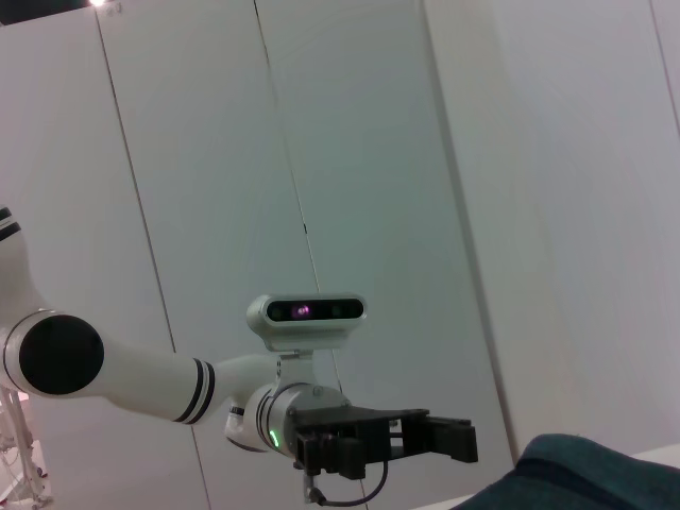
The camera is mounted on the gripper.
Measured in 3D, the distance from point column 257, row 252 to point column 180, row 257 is 0.20 m.
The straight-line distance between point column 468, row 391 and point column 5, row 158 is 1.28 m.
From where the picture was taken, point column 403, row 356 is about 1.59 m away.
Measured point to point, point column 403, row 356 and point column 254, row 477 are 0.47 m apart.
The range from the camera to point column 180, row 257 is 1.63 m.
